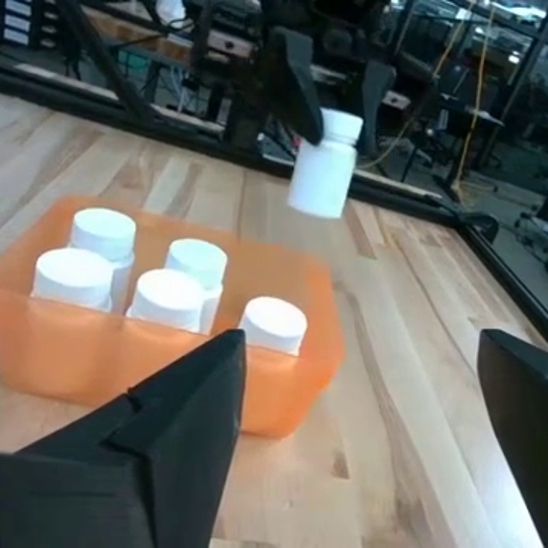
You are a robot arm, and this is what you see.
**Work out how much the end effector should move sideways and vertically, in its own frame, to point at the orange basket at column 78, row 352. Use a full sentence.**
Aligning the claw with the orange basket at column 78, row 352 in the tool frame takes 13.3 centimeters to the left and 6.7 centimeters down.

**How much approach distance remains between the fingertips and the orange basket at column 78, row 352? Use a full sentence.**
The orange basket at column 78, row 352 lies ahead of the gripper tips, along the gripper axis, by 11.8 centimeters.

